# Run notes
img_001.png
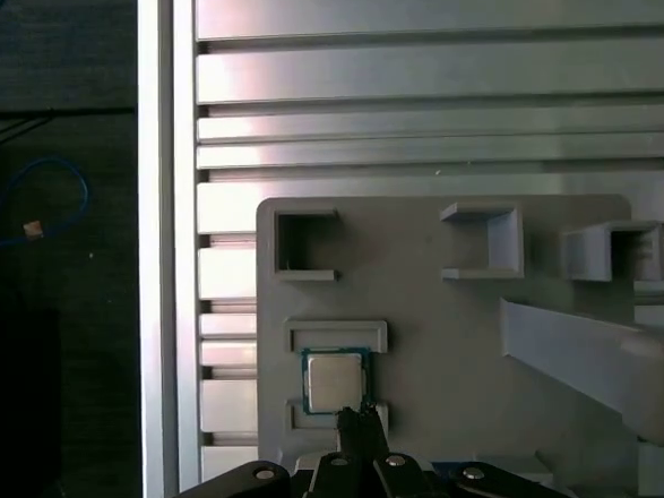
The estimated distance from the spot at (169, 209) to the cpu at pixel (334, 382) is 14.5cm.
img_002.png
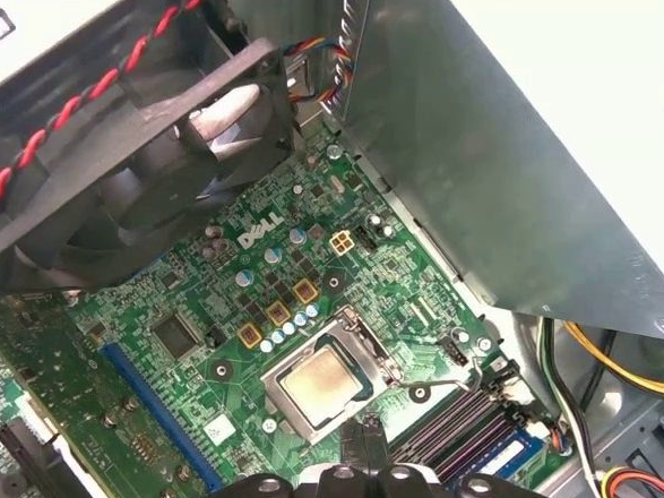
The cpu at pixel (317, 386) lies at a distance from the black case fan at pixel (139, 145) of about 16.8cm.
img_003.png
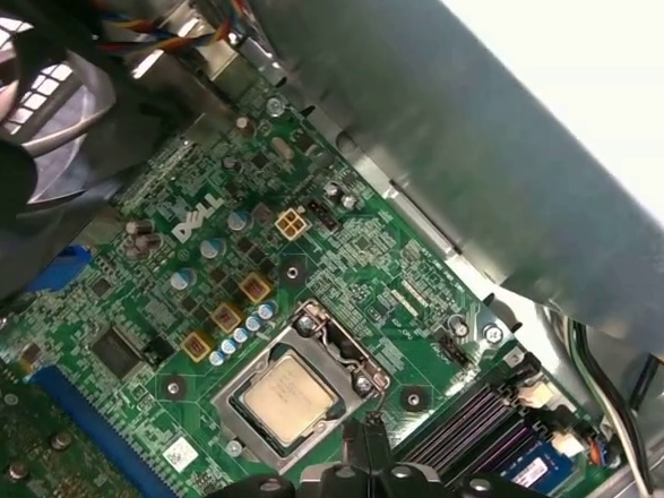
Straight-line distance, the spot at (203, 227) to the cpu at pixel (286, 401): 8.4cm.
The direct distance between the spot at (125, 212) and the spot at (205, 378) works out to 8.2cm.
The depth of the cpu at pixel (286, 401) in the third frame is 19.0cm.
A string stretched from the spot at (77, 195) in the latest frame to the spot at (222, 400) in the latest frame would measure 10.3cm.
